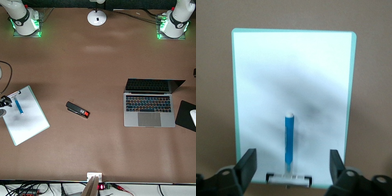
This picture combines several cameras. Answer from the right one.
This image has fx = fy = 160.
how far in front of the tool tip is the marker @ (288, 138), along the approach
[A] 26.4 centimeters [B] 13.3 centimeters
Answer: B
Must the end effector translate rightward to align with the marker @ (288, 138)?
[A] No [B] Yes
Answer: A
